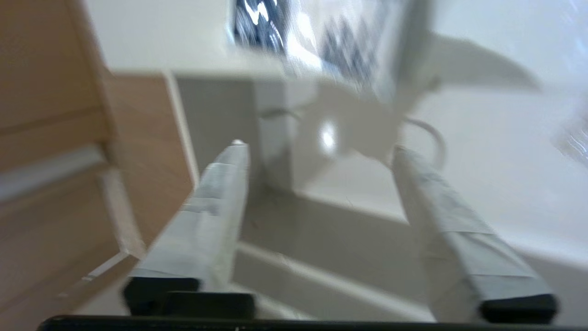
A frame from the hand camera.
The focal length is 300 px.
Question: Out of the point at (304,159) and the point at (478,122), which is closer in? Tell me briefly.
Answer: Closer: the point at (478,122)

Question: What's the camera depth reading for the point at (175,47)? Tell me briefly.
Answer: Maybe 0.269 m.

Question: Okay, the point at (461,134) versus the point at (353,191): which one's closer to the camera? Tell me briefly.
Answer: The point at (461,134), it seems.

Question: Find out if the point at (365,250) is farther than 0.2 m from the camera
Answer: yes

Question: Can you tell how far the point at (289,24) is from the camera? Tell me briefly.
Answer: 0.214 m, roughly.

